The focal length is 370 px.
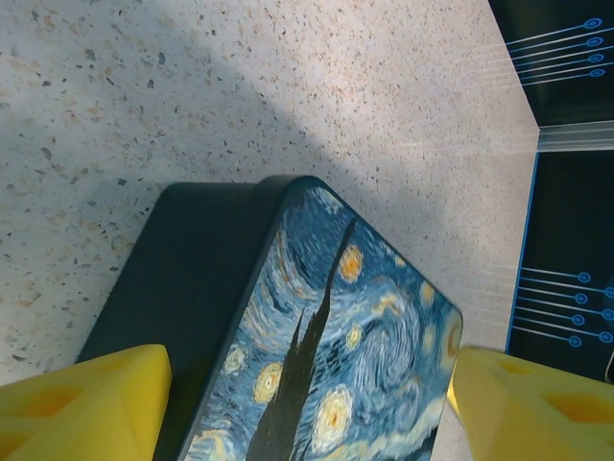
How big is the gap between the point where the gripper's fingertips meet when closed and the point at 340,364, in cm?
4.2

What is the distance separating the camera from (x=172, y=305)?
4.44 inches

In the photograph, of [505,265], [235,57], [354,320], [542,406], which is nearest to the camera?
[542,406]

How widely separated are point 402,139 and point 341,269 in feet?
0.67

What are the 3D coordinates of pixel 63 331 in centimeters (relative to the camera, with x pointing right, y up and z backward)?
(-8.7, -3.6, -13.2)

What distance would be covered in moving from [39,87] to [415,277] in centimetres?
16.0

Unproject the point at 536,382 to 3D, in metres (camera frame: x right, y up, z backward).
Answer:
(0.044, -0.029, -0.071)

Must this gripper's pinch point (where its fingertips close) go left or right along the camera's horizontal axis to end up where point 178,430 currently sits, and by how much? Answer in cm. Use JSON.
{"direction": "left", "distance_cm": 3.2}

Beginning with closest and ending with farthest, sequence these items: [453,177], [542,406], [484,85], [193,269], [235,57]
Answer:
[542,406] → [193,269] → [235,57] → [453,177] → [484,85]

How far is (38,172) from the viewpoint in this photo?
0.12m

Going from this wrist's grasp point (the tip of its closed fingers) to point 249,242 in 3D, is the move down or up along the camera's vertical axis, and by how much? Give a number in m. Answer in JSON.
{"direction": "up", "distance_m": 0.031}

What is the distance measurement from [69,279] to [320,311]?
90mm

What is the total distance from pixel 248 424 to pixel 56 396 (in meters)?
0.05

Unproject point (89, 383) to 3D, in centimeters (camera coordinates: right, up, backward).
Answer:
(-4.1, -2.9, -7.0)

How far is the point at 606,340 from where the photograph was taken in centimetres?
60.5

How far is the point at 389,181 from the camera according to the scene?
290 millimetres

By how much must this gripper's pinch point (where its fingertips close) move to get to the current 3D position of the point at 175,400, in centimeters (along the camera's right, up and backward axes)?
(-3.4, -0.8, 0.0)

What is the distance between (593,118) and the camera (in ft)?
2.12

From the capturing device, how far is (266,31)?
0.19 metres

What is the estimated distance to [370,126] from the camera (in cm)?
26.4

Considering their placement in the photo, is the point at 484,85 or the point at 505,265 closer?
the point at 484,85

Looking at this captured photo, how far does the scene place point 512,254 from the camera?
24.12 inches

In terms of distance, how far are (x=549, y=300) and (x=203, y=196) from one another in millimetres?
727

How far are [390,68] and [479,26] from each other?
0.21m

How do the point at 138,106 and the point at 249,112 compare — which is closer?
the point at 138,106

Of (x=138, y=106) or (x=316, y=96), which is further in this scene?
(x=316, y=96)

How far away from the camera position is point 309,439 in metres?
0.12
